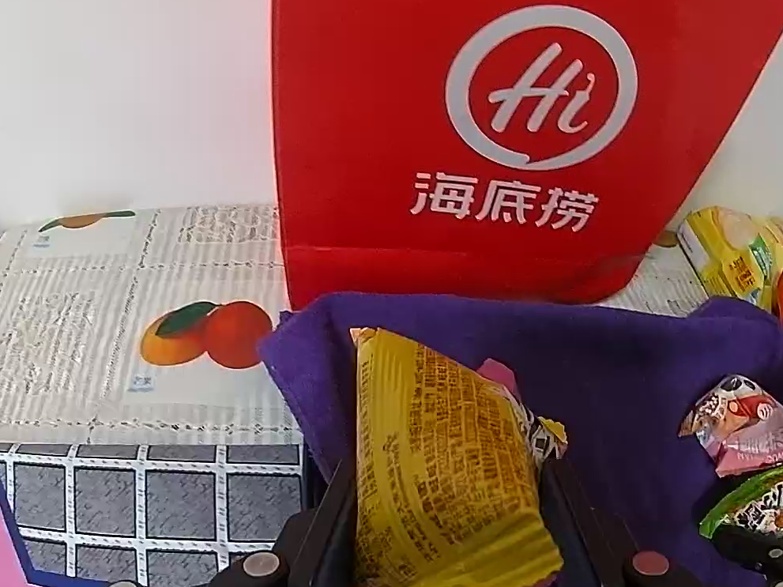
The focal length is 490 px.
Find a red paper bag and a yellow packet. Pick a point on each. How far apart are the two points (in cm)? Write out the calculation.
Red paper bag: at (525, 25), depth ≈ 15.3 cm
Yellow packet: at (451, 532), depth ≈ 8.7 cm
Offset in the image plane ≈ 15.8 cm
Depth offset = 15.3 − 8.7 = 6.6 cm
Straight-line distance = √(offset in the image plane² + depth offset²) = √(15.8² + 6.6²) = 17.1 cm
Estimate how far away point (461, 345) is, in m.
0.262
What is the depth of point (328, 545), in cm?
8.0
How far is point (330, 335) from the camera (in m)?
0.235
